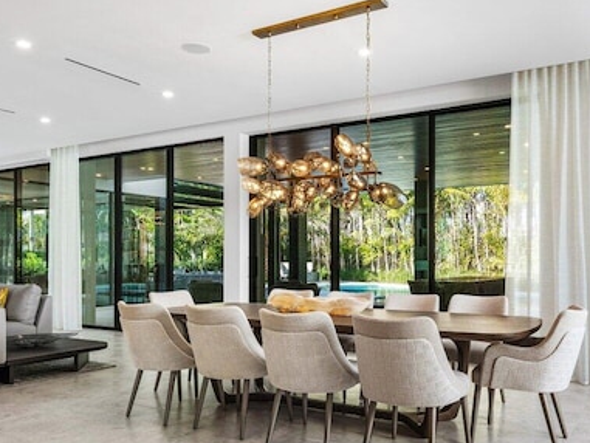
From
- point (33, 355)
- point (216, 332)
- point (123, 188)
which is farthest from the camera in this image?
point (123, 188)

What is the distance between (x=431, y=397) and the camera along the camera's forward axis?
2.77 meters

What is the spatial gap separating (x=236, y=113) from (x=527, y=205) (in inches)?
145

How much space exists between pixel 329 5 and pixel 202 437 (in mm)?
2986

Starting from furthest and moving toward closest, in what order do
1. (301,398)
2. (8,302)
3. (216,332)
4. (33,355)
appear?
(8,302), (33,355), (301,398), (216,332)

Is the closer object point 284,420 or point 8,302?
point 284,420

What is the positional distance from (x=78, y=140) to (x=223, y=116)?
278cm

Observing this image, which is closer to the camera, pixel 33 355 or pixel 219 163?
pixel 33 355

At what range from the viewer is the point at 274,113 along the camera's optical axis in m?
6.97

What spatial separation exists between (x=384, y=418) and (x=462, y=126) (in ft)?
11.4

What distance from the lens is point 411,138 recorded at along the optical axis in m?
6.28

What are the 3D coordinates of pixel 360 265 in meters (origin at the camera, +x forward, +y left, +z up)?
(6.44, -0.78, -0.53)

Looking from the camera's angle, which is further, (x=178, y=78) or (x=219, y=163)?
(x=219, y=163)

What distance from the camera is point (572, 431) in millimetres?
3405

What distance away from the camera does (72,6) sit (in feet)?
13.0

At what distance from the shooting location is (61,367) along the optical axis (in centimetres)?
578

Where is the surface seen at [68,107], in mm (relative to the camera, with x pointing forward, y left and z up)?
(6719, 2635, 1328)

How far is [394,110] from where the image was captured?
6.09 meters

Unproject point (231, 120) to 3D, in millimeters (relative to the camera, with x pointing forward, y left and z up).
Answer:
(7360, 818, 1328)

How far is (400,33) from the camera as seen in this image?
14.1 ft

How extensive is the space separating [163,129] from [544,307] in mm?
5508

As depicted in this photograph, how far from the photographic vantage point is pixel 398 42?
14.7ft

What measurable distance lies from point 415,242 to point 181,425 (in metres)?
3.36
